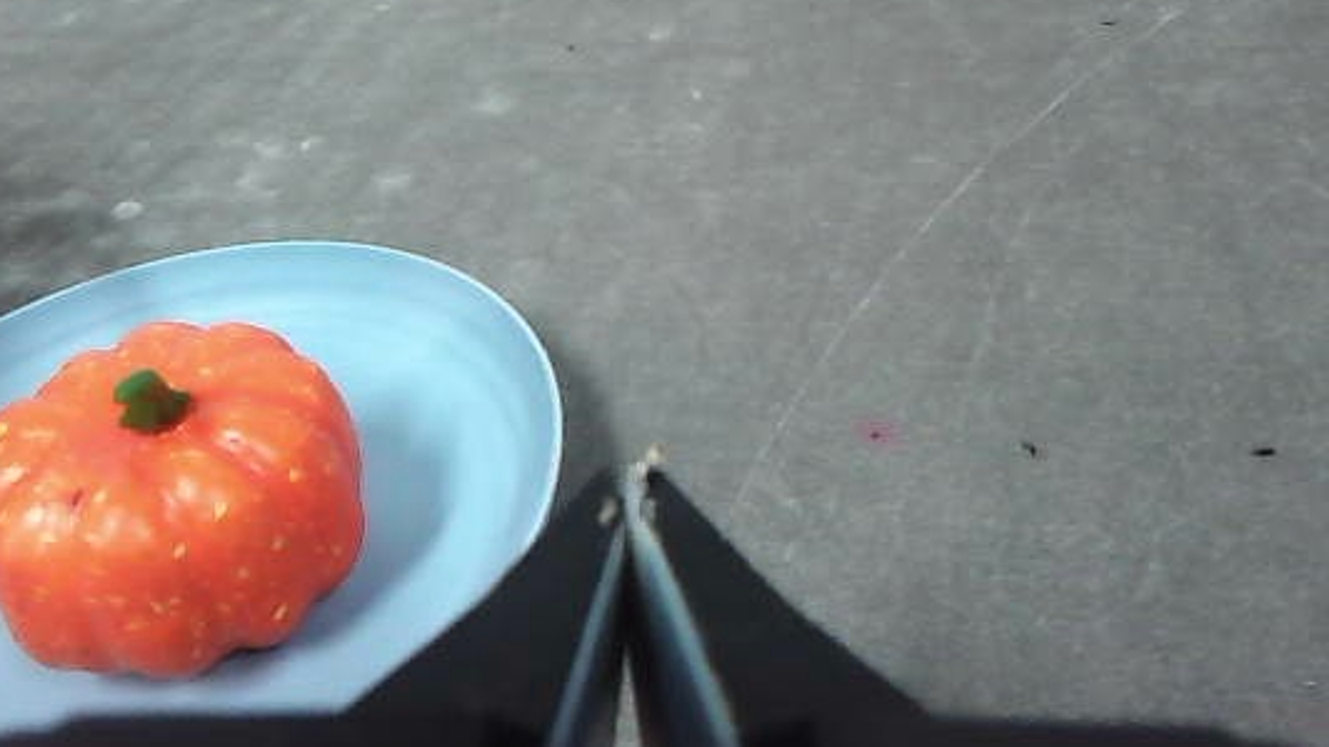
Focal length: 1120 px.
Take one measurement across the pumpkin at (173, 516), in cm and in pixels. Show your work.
Actual size: about 7.6 cm
Endpoints: (100, 350), (232, 649)
Size in the image = sqrt((232 - 100)^2 + (649 - 350)^2) = 327 px
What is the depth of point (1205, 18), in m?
0.45
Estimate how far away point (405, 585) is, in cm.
26.7
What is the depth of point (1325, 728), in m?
0.21
